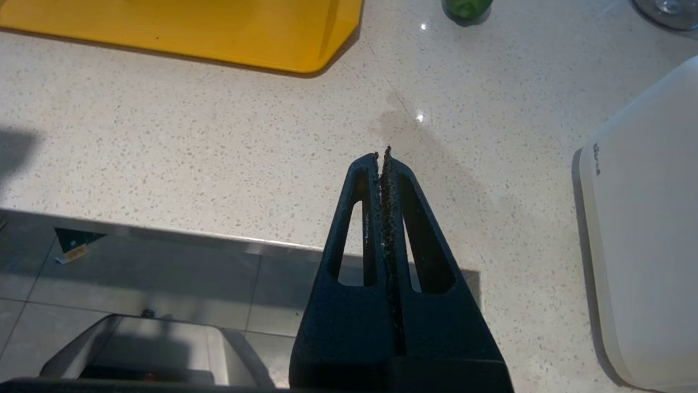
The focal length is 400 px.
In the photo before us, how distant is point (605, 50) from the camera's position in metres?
0.485

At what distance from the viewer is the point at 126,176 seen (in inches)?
14.09

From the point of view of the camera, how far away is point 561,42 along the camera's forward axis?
483mm

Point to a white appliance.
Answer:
(661, 224)

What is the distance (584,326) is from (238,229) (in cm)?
31.3

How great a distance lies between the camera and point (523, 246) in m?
0.371

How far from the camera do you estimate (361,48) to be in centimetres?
44.8

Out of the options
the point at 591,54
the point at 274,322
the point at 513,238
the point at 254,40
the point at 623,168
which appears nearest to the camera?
the point at 623,168

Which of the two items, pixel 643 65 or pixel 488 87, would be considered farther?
pixel 643 65

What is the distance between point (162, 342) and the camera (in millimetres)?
1007

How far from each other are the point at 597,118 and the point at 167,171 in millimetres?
455

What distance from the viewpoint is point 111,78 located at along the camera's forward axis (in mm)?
400

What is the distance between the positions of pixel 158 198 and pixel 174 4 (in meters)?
0.246

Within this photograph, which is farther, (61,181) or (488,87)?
(488,87)

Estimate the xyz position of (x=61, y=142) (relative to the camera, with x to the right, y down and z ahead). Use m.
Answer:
(-0.272, -0.050, 0.364)

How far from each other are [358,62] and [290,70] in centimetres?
7.8

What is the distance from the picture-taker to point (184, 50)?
41.4cm

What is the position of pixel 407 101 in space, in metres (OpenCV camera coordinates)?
(0.061, -0.101, 0.424)
